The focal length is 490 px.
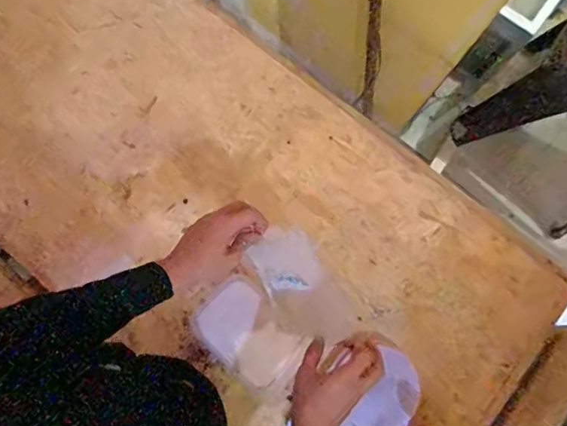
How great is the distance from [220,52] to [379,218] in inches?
16.53

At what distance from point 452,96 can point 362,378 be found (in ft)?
4.329

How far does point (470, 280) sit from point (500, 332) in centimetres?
9.5

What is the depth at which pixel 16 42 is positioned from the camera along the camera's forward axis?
87.5cm

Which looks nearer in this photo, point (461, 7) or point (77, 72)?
point (77, 72)

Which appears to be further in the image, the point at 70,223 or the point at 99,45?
the point at 99,45

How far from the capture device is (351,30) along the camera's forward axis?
141.2 centimetres

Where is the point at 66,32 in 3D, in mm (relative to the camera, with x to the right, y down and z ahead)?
(-413, -341, 891)

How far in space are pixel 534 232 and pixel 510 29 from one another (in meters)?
0.630

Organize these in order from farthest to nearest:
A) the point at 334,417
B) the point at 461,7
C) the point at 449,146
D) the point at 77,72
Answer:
the point at 449,146
the point at 461,7
the point at 77,72
the point at 334,417

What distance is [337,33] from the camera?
4.669 ft

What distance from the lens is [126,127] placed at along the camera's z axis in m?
0.841

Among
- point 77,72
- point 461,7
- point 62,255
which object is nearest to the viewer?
point 62,255

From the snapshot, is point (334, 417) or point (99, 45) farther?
point (99, 45)

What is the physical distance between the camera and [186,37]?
898mm

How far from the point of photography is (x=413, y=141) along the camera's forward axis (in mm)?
1724

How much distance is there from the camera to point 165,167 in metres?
0.825

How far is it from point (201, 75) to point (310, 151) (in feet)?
0.802

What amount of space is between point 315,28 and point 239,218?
1.026 meters

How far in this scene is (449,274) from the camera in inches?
33.69

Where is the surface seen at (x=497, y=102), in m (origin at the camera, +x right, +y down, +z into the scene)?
(0.631, -0.327, 1.524)

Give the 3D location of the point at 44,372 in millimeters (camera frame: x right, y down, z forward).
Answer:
(-242, 162, 468)

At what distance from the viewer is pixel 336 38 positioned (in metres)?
1.435
